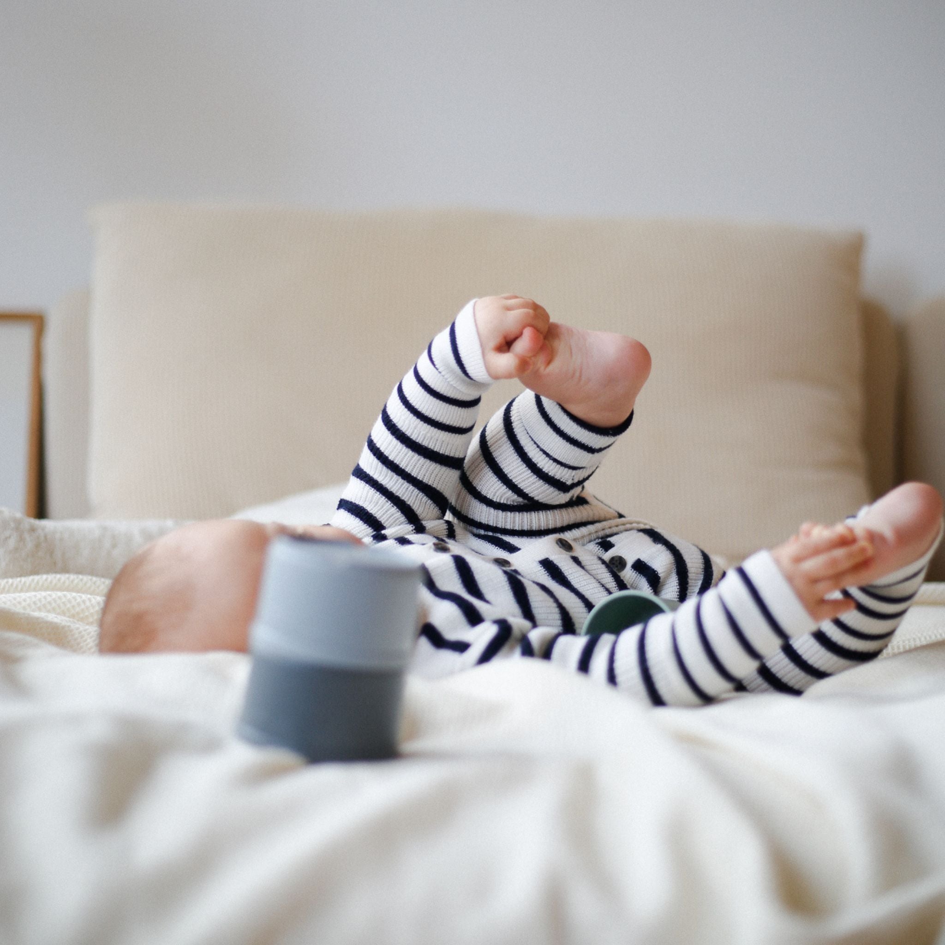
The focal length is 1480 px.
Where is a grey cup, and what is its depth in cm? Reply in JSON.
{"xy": [331, 649], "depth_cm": 68.0}
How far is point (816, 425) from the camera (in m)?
1.50
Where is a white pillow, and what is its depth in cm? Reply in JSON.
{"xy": [372, 289], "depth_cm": 153.9}
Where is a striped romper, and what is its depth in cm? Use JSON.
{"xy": [573, 553], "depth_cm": 99.3}
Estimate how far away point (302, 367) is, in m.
1.49
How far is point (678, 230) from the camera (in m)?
1.57
